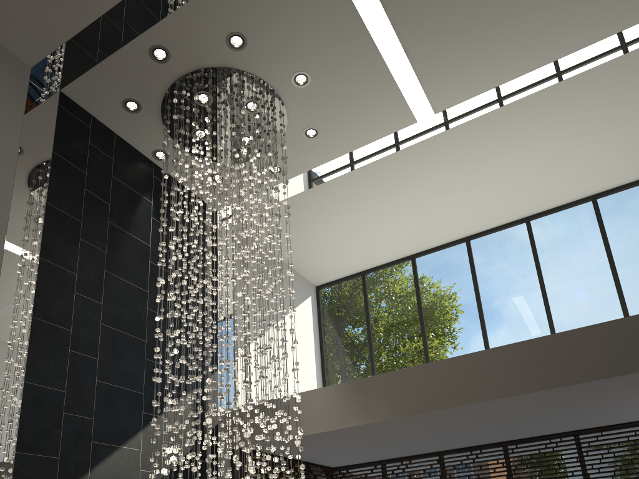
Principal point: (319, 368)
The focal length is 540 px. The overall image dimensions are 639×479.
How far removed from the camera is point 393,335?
8.32 m

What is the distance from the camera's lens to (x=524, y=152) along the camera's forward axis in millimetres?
6441

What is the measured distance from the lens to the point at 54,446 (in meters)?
4.32

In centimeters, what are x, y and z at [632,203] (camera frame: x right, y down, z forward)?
(411, -217, 706)

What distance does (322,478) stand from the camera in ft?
26.3

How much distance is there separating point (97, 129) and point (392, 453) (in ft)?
17.0

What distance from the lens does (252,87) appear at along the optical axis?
5299 mm

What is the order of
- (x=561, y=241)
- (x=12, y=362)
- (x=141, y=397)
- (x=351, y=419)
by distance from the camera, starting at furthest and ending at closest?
(x=561, y=241), (x=351, y=419), (x=141, y=397), (x=12, y=362)

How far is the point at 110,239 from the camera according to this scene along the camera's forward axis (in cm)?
534

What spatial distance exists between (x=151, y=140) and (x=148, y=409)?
2.96 m

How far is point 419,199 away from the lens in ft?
23.5

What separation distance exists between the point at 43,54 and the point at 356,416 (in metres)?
4.46

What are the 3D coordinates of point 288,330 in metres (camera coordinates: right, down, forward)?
(-0.47, -0.58, 8.11)

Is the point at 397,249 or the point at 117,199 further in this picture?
the point at 397,249

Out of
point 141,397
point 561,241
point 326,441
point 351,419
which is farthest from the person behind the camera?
point 561,241

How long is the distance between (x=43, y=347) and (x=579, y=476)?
236 inches

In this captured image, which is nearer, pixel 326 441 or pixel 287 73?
pixel 287 73

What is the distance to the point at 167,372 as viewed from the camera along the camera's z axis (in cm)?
425

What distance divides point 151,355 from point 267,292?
5.24 feet

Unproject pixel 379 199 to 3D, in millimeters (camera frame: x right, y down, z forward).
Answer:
(796, -2241, 7113)

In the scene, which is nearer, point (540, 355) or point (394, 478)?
point (540, 355)

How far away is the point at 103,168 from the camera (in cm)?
547

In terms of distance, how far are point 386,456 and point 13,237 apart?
5.22 metres
